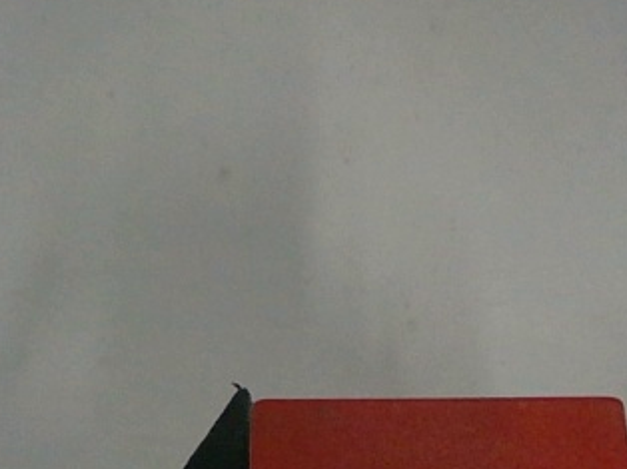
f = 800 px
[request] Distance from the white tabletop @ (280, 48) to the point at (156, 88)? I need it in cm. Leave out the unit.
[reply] 3.8
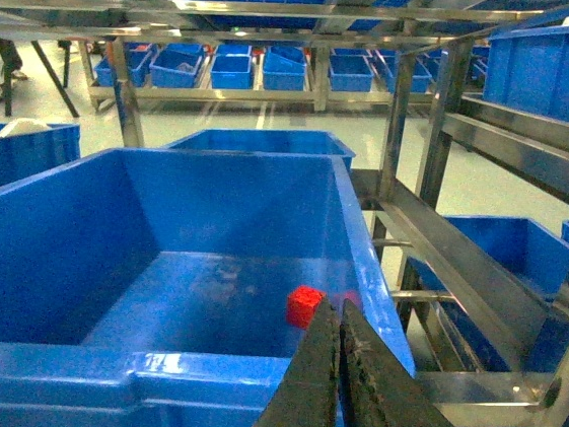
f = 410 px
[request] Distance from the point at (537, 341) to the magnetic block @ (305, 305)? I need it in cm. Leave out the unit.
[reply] 25.3
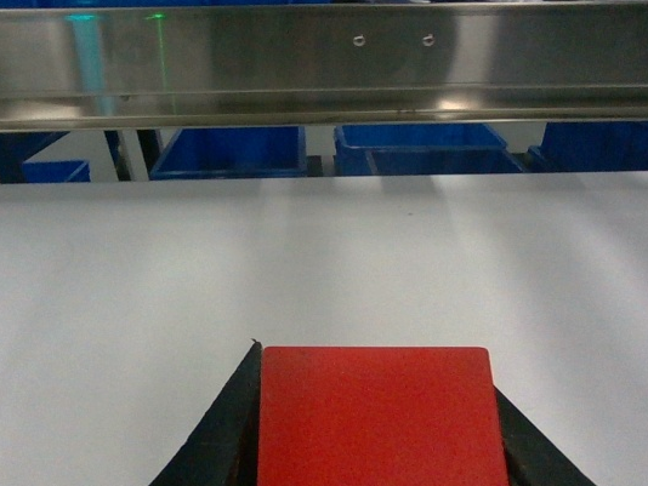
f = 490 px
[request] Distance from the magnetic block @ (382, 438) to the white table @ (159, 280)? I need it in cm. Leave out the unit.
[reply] 37.8
